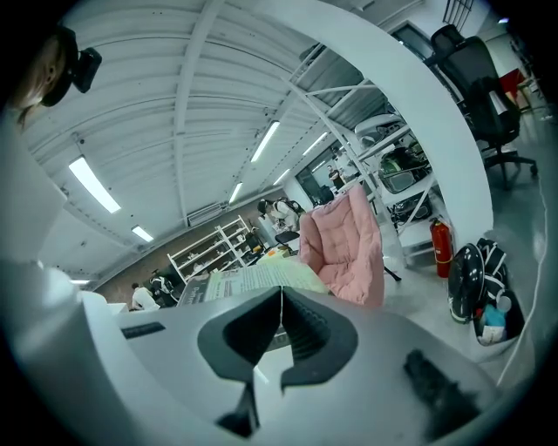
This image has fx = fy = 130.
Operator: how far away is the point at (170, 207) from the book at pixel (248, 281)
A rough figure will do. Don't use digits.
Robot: Four hundred thirty-one centimetres.
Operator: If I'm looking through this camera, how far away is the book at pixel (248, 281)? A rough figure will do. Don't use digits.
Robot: Twenty-six centimetres.
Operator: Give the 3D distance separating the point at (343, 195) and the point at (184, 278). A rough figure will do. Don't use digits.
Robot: Four hundred ninety-eight centimetres.
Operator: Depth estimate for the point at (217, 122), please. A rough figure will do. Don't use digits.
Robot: One hundred eighty-seven centimetres.
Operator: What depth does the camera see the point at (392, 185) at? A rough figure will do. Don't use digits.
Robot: Eighty-eight centimetres.
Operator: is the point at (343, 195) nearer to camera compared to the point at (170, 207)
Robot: Yes.
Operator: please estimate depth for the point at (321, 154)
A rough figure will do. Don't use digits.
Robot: Four hundred eighty-nine centimetres.
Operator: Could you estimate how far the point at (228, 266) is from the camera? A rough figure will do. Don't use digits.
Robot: Four hundred forty-eight centimetres.
